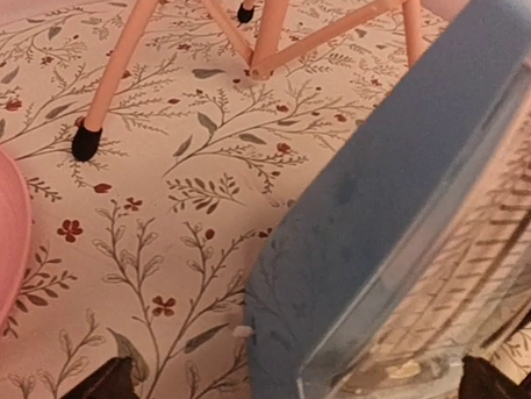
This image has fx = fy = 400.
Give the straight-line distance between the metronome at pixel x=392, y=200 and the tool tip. 5.4cm
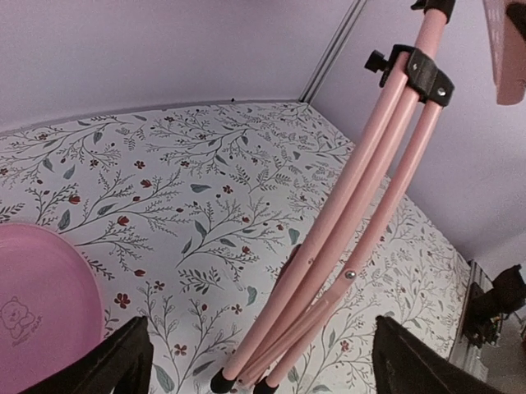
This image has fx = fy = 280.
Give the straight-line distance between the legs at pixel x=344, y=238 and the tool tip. 10.3cm
